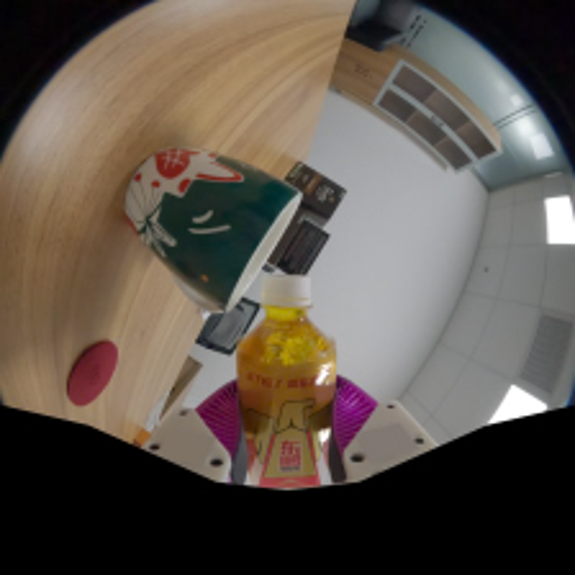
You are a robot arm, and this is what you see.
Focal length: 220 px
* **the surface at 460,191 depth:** 1.64 metres
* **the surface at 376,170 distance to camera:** 1.56 metres
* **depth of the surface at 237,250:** 0.10 metres
